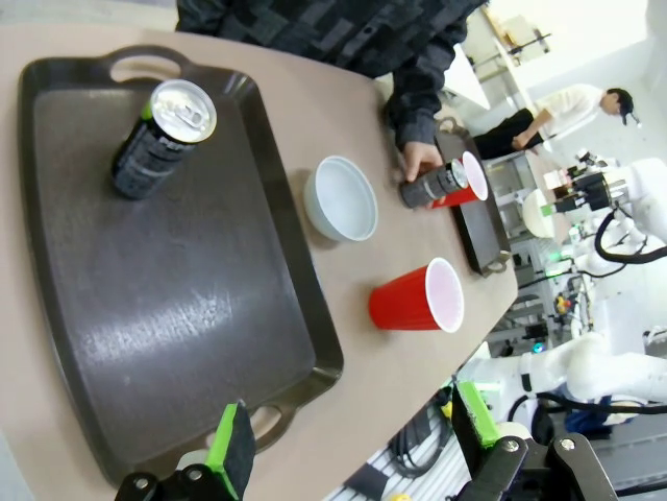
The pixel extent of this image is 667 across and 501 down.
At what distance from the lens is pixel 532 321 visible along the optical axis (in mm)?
2551

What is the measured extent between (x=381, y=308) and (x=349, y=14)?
1.503 ft

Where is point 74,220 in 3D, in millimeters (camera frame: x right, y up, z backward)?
(-215, 32, -274)

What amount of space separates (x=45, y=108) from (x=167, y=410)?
0.30 metres

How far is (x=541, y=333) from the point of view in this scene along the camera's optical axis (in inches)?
98.18

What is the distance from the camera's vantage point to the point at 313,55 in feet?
1.94

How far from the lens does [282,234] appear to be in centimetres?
43.7

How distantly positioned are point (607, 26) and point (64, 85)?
4.90 meters

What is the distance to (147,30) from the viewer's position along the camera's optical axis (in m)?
0.36

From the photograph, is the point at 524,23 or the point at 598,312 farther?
the point at 524,23

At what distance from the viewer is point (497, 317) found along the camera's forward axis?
89.1 centimetres

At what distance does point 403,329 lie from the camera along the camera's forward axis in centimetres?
51.2

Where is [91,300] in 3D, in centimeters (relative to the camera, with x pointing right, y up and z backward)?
(-19.6, -3.5, -27.4)

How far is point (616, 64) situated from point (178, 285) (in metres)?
4.72

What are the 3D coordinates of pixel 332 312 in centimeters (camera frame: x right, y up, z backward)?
(1.0, -6.9, -48.1)

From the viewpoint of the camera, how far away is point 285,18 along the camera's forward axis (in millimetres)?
505

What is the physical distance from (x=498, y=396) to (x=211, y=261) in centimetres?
92.1

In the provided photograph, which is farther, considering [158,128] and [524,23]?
[524,23]

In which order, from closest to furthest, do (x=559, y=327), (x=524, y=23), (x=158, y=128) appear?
(x=158, y=128), (x=559, y=327), (x=524, y=23)

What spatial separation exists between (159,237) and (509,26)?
510.5 centimetres

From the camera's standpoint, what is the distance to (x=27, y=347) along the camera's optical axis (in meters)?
0.22

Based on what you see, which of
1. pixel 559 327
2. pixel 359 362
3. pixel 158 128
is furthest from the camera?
pixel 559 327

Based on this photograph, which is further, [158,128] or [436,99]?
[436,99]
